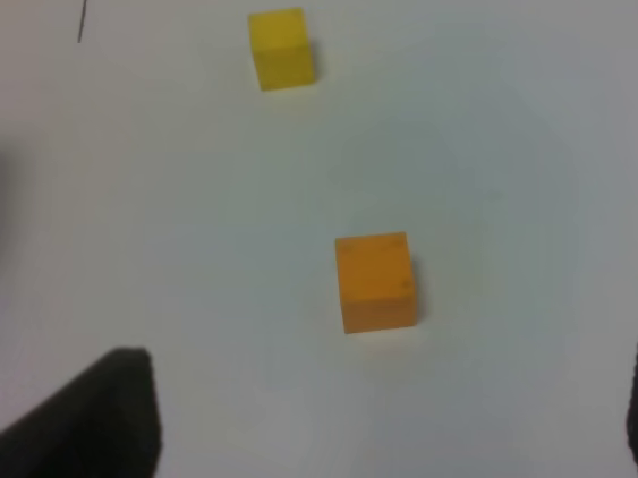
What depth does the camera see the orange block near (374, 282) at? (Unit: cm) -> ~35.8 cm.
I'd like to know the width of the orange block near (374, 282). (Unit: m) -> ~0.040 m.
